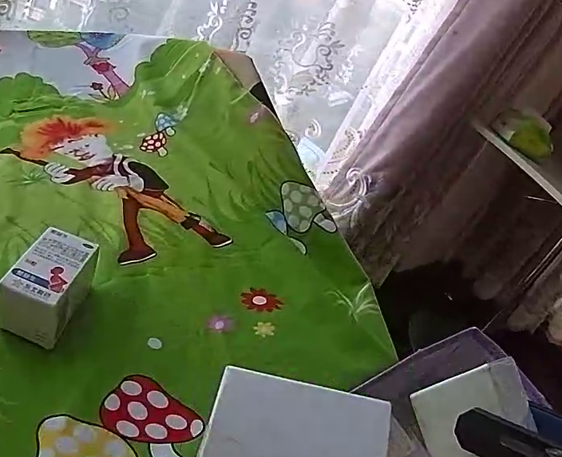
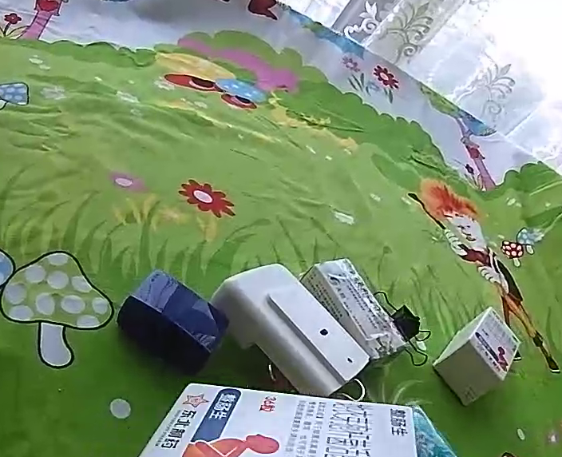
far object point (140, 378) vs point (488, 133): point (488, 133)
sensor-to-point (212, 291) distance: 11.3 inches
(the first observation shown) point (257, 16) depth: 33.0 inches
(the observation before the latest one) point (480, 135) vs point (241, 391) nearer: point (241, 391)
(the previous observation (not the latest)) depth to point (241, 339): 14.0 inches
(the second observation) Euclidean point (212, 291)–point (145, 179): 3.9 inches
